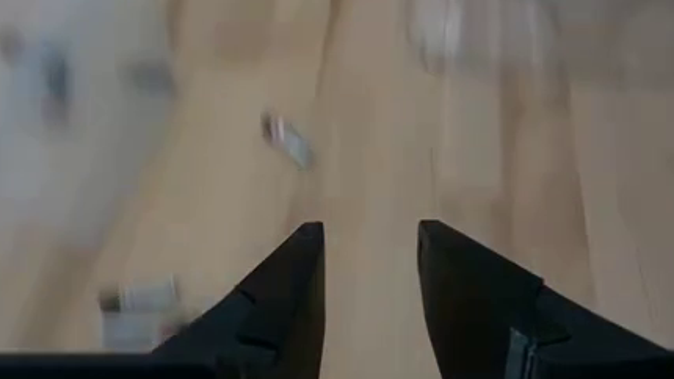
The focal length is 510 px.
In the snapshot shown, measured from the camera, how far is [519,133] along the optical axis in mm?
358

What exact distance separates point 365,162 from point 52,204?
0.208 m

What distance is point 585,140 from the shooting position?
35.7 centimetres

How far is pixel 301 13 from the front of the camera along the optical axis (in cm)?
40.8

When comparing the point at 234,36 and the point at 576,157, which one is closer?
the point at 576,157

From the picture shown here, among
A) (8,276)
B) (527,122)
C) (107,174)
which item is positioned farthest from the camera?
(527,122)

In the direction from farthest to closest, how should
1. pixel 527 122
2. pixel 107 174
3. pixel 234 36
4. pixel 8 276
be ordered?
pixel 234 36, pixel 527 122, pixel 107 174, pixel 8 276

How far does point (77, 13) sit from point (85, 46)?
0.041 metres

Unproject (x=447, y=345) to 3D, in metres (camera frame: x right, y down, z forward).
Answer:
(0.019, 0.026, 0.089)

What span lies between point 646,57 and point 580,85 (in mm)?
66

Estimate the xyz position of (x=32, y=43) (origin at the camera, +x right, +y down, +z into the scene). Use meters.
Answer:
(-0.243, -0.116, 0.386)

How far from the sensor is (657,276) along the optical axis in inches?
12.32

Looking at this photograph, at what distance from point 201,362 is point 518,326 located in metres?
0.044

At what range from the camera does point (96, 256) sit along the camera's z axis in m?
0.308

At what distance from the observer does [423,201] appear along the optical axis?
0.332m

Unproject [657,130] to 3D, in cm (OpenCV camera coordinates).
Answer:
(22.7, -4.2, 36.3)

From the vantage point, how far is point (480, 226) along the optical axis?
0.325 meters

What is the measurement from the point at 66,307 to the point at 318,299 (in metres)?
0.262

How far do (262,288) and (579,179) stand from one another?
0.319m

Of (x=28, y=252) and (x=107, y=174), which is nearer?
(x=28, y=252)

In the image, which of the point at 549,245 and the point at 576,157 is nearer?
the point at 549,245

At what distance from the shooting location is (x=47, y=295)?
0.972ft

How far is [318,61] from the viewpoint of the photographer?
0.384 meters
